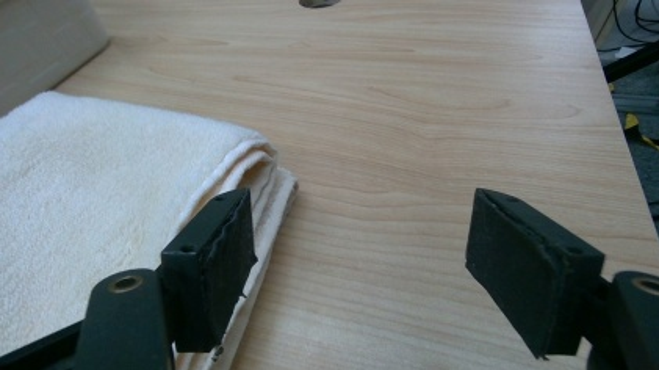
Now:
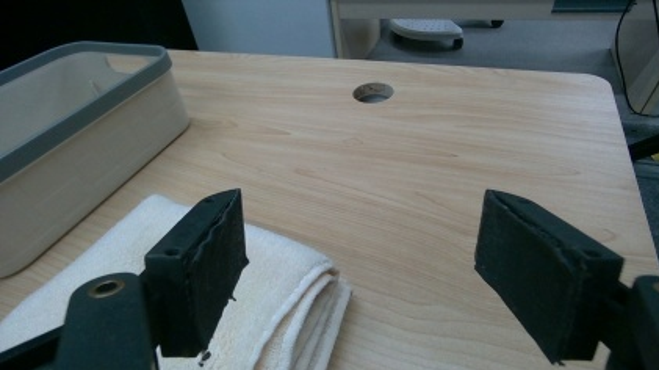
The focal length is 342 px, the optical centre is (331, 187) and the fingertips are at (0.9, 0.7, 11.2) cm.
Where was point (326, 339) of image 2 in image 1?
[266, 229]
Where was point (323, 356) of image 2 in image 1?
[262, 247]
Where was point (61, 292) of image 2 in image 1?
out of view
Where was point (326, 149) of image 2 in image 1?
[268, 55]
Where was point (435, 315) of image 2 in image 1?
[393, 202]
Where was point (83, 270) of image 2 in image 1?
out of view
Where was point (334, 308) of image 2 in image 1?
[274, 196]
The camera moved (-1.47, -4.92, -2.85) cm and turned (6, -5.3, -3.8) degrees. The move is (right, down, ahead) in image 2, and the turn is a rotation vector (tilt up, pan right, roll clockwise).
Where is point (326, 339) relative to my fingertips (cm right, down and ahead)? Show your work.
In image 1: (266, 229)
Lens distortion: small
Without the rotation = (266, 229) rotated by (-6, 5.3, 3.8) degrees = (294, 262)
Parallax in y = 262 − 339 = -77 px
Pixels from centre = 262 − 187 = 75 px
Depth = (focal length × move down − pixels from centre × move ahead) ÷ parallax = (342 × (-4.92) − 75 × (-2.85)) ÷ (-77) = (-1682.64 − (-213.75)) ÷ (-77) = -1468.89 ÷ (-77) = 19.1 cm
Right of the camera = (x − centre x) × depth ÷ focal length = (326 − 331) × 19.1 ÷ 342 = -0.3 cm
Down from the camera = (y − centre y) × depth ÷ focal length = (339 − 187) × 19.1 ÷ 342 = 8.5 cm
From the fingertips = (right, down, depth) − fingertips = (-0.3, 8.5, 19.1) − (0.9, 0.7, 11.2) = (-1.2, 7.8, 7.9) cm
Would closing now pinch that exact spot? no
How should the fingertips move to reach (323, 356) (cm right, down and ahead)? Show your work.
In image 1: (262, 247)
Lens distortion: small
Without the rotation = (262, 247) rotated by (-6, 5.3, 3.8) degrees = (288, 280)
Parallax in y = 280 − 356 = -76 px
Pixels from centre = 280 − 187 = 93 px
Depth = (focal length × move down − pixels from centre × move ahead) ÷ parallax = (342 × (-4.92) − 93 × (-2.85)) ÷ (-76) = (-1682.64 − (-265.05)) ÷ (-76) = -1417.59 ÷ (-76) = 18.7 cm
Right of the camera = (x − centre x) × depth ÷ focal length = (323 − 331) × 18.7 ÷ 342 = -0.4 cm
Down from the camera = (y − centre y) × depth ÷ focal length = (356 − 187) × 18.7 ÷ 342 = 9.2 cm
From the fingertips = (right, down, depth) − fingertips = (-0.4, 9.2, 18.7) − (0.9, 0.7, 11.2) = (-1.3, 8.5, 7.5) cm
Would closing now pinch that exact spot? no
